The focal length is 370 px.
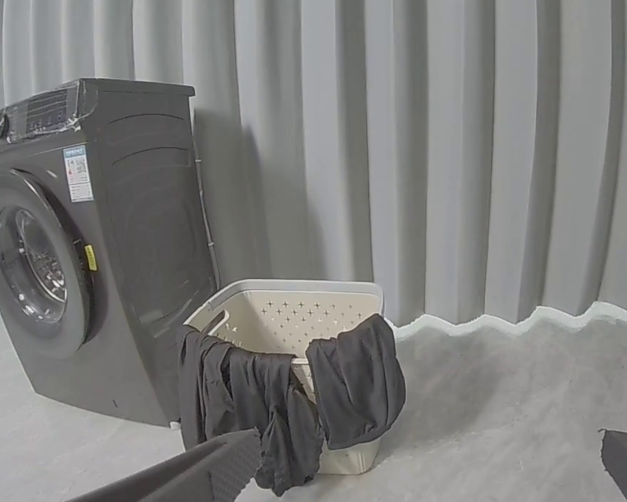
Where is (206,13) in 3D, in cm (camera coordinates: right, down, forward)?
(-37.7, -73.5, 107.5)

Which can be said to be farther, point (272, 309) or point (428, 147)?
point (428, 147)

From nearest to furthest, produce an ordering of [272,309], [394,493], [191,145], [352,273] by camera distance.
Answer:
[394,493], [272,309], [191,145], [352,273]

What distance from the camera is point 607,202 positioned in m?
0.946

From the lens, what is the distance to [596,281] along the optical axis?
1.048 meters

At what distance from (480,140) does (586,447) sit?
894 millimetres

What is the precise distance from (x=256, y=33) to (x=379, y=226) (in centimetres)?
71.3

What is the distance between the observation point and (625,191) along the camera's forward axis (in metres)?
0.932

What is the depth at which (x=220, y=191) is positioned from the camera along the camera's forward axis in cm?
124.9

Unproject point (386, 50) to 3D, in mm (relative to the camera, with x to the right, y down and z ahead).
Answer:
(185, -584, 986)

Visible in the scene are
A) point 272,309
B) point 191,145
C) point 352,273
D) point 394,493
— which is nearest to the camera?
point 394,493

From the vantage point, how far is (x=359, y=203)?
3.857 ft

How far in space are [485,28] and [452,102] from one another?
250 millimetres

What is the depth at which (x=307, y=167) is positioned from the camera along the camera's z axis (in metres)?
1.230

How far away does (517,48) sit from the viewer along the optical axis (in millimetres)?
884

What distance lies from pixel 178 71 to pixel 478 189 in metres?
1.074

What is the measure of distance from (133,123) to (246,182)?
504 millimetres

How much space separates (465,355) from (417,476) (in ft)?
1.558

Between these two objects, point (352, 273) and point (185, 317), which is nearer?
point (185, 317)

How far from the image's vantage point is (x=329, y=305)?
2.835ft

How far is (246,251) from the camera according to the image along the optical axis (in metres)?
1.344

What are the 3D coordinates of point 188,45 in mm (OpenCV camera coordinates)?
(-428, -644, 1118)

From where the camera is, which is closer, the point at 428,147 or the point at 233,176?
the point at 428,147
